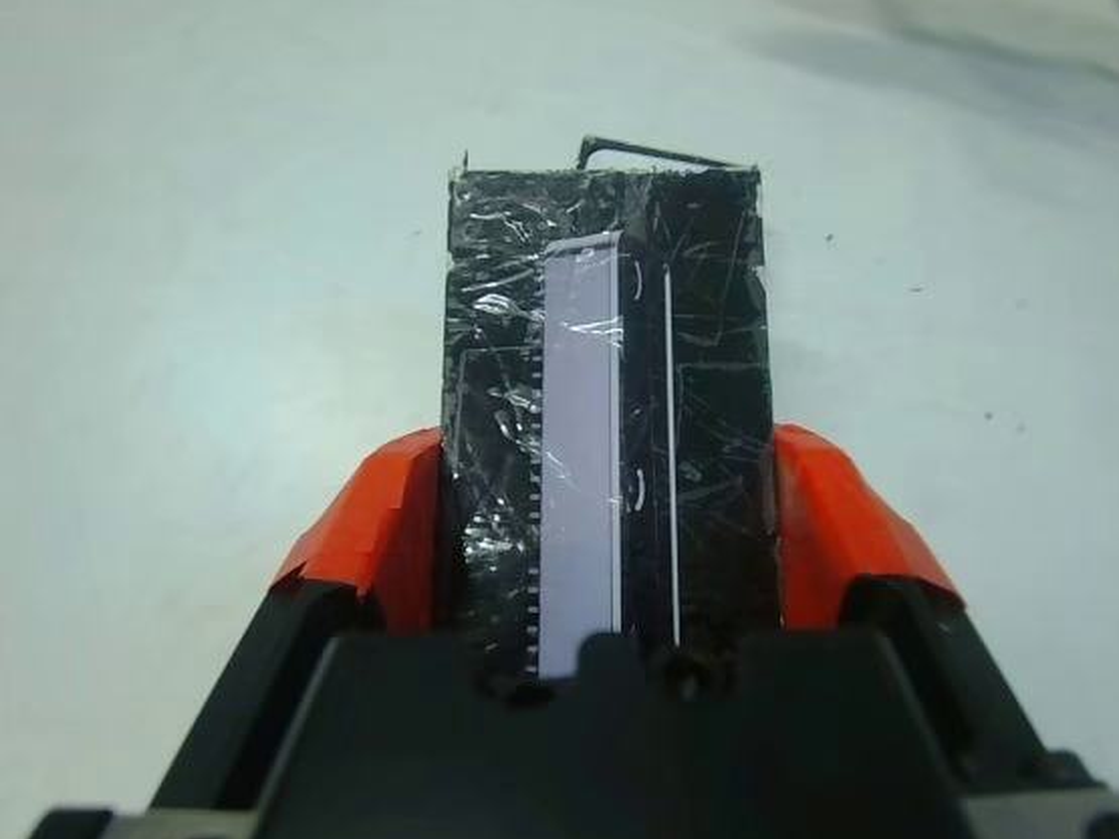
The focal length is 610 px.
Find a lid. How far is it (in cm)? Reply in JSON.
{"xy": [607, 355], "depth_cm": 11.6}
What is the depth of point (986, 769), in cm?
5.7
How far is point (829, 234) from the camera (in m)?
0.197
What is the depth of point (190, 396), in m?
0.142
